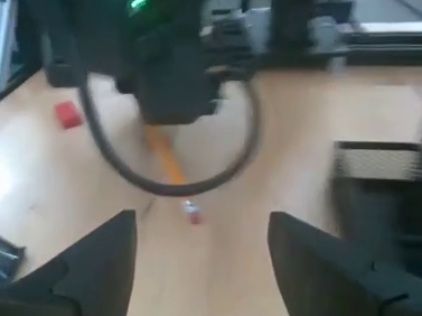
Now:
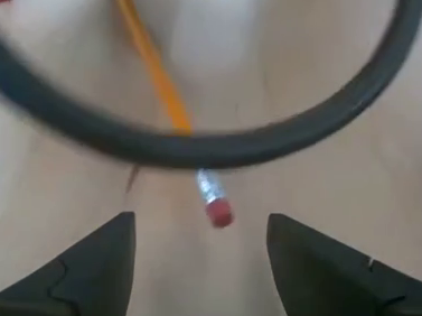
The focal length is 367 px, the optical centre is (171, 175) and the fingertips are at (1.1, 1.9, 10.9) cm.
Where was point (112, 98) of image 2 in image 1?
[142, 169]
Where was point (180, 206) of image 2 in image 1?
[176, 218]
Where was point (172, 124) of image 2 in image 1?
[175, 180]
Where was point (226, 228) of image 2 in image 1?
[199, 225]
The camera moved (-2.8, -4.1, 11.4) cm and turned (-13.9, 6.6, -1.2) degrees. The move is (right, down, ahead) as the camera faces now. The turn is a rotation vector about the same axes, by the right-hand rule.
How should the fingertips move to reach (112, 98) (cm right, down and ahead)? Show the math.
Same point in image 1: (142, 169)
Lens distortion: small
Without the rotation = (142, 169) rotated by (13.9, -6.6, 1.2) degrees = (98, 76)
Shift in y = 76 - 98 = -22 px
Pixels from centre = 76 - 175 = -99 px
Depth = (focal length * move down - pixels from centre * move ahead) / shift = (367 * (-4.1) - (-99) * 11.4) / (-22) = (-1504.7 - (-1128.6)) / (-22) = -376.1 / (-22) = 17.1 cm
Right of the camera = (x - centre x) * depth / focal length = (112 - 171) * 17.1 / 367 = -2.7 cm
Down from the camera = (y - centre y) * depth / focal length = (98 - 175) * 17.1 / 367 = -3.6 cm
Offset = (right, down, depth) - fingertips = (-2.7, -3.6, 17.1) - (1.1, 1.9, 10.9) = (-3.8, -5.5, 6.2) cm
Between the fingers? no
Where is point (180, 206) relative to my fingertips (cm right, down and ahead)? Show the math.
Same point in image 1: (176, 218)
Lens distortion: small
Without the rotation = (176, 218) rotated by (13.9, -6.6, 1.2) degrees = (133, 128)
Shift in y = 128 - 206 = -78 px
Pixels from centre = 128 - 175 = -47 px
Depth = (focal length * move down - pixels from centre * move ahead) / shift = (367 * (-4.1) - (-47) * 11.4) / (-78) = (-1504.7 - (-535.8)) / (-78) = -968.9 / (-78) = 12.4 cm
Right of the camera = (x - centre x) * depth / focal length = (180 - 171) * 12.4 / 367 = 0.3 cm
Down from the camera = (y - centre y) * depth / focal length = (206 - 175) * 12.4 / 367 = 1.0 cm
Offset = (right, down, depth) - fingertips = (0.3, 1.0, 12.4) - (1.1, 1.9, 10.9) = (-0.8, -0.9, 1.5) cm
Between the fingers? no
